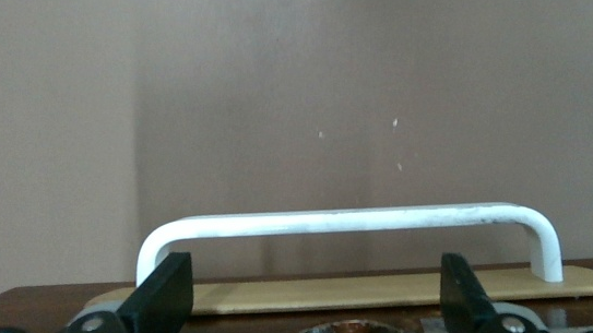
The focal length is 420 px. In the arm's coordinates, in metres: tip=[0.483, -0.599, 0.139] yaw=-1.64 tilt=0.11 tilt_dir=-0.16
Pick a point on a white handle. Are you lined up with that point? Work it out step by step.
White handle: pixel (304, 222)
Where the gripper would land: (327, 206)
Gap right in the picture ≈ -0.006 m
Gap up in the picture ≈ 0.016 m (as if seen from straight overhead; perspective puts the point's pixel below the landing spot)
Picture right, in the arm's axes = (cos(yaw), sin(yaw)) = (cos(-1.64), sin(-1.64)) = (-0.069, -0.998)
Picture up, in the arm's axes = (-sin(yaw), cos(yaw)) = (0.998, -0.069)
Move = gap right × picture right + gap up × picture up = -0.006 × (-0.069, -0.998) + 0.016 × (0.998, -0.069) = (0.016, 0.005) m
Target = tip + move = (0.483, -0.599) + (0.016, 0.005) = (0.499, -0.594) m
Length of the move = √(0.016² + 0.005²) = 0.017 m
Lined up (within 0.02 m)? 0.017 < 0.02, so yes
